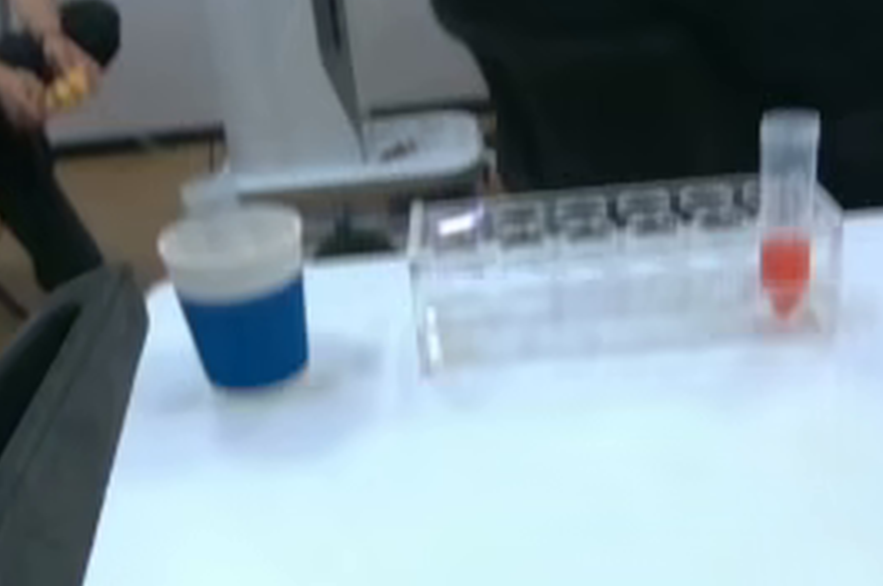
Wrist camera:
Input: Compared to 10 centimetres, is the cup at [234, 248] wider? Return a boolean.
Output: false
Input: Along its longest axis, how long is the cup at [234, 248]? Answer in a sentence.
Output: The estimate for the length of the cup at [234, 248] is 10.7 centimetres.
